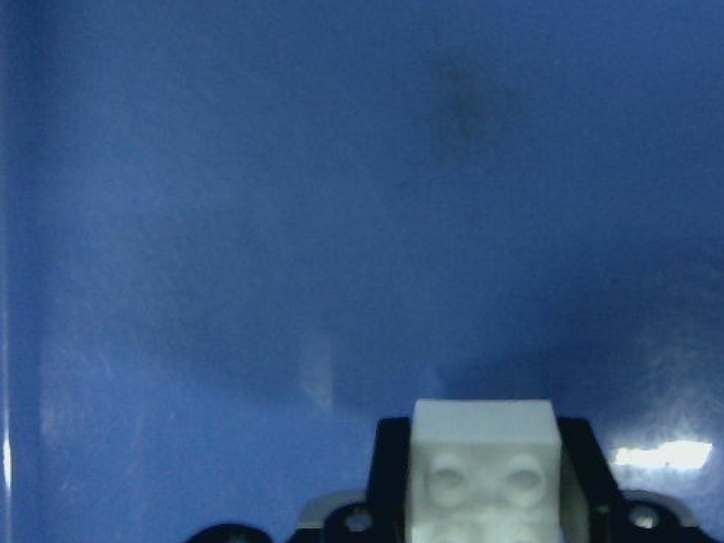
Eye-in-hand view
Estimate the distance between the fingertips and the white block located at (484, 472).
around 1.5 centimeters
